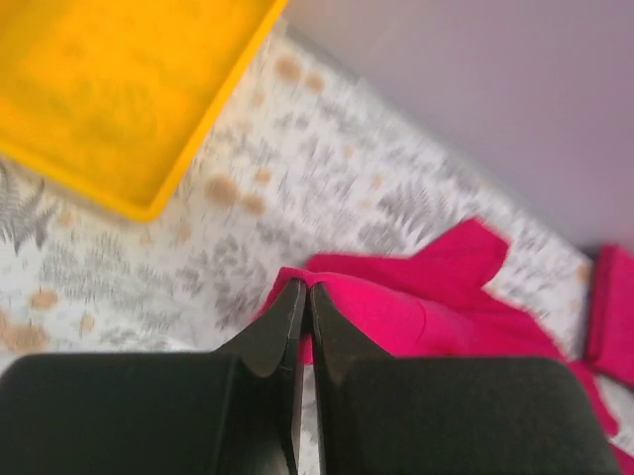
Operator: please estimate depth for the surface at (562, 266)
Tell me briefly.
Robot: The distance from the camera to the surface at (562, 266) is 65.9 cm.
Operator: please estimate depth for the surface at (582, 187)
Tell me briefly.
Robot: The distance from the camera to the surface at (582, 187) is 58.6 cm.
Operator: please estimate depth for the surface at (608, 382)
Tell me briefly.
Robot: The distance from the camera to the surface at (608, 382) is 64.6 cm.
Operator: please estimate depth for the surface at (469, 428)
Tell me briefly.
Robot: The distance from the camera to the surface at (469, 428) is 2.9 cm.
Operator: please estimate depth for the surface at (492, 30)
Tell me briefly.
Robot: The distance from the camera to the surface at (492, 30) is 44.3 cm.
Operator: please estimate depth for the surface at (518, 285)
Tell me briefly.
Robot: The distance from the camera to the surface at (518, 285) is 61.1 cm.
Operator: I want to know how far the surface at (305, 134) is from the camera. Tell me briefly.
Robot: In this image, the depth of the surface at (305, 134) is roughly 51.6 cm.
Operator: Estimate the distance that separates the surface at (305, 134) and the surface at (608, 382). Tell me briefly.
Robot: The surface at (608, 382) lies at a distance from the surface at (305, 134) of about 64.8 cm.
